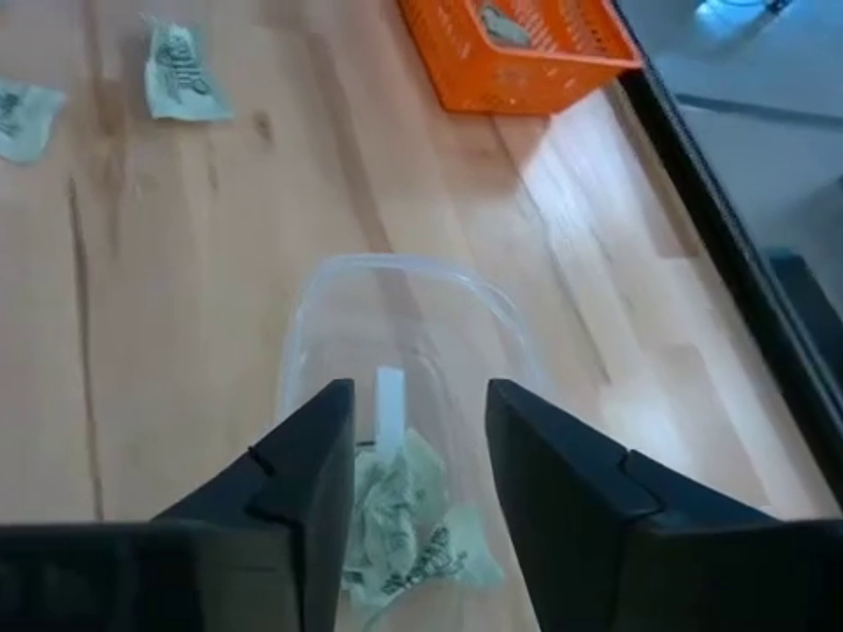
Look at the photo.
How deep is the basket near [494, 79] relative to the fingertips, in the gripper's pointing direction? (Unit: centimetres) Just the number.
22.9
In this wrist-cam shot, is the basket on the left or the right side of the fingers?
right
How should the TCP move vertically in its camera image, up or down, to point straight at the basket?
up
